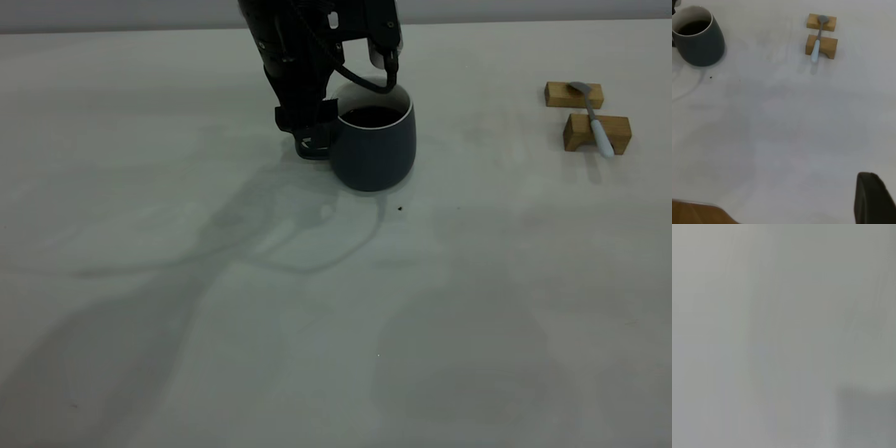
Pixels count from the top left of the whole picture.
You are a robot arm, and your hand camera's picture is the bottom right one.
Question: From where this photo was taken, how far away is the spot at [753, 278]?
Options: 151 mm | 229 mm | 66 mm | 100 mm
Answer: 229 mm

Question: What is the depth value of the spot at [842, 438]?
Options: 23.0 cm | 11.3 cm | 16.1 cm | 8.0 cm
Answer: 23.0 cm

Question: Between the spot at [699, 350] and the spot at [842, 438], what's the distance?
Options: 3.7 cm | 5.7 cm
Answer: 5.7 cm

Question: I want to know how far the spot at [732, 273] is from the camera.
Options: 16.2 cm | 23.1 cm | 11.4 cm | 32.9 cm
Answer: 23.1 cm

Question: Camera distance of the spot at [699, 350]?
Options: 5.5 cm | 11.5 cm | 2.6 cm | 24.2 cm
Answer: 24.2 cm

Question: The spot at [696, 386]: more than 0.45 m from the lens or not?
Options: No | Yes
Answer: No

